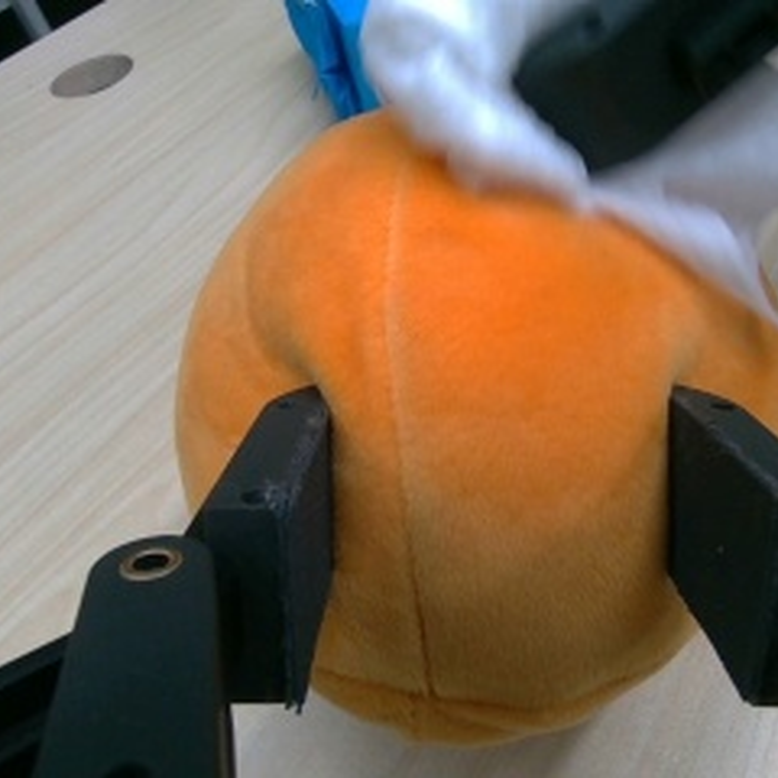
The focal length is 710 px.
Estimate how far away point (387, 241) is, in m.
0.087
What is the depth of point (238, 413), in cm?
9.7
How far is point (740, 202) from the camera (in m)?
0.105
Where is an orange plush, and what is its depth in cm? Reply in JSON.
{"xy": [494, 329], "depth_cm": 8.4}
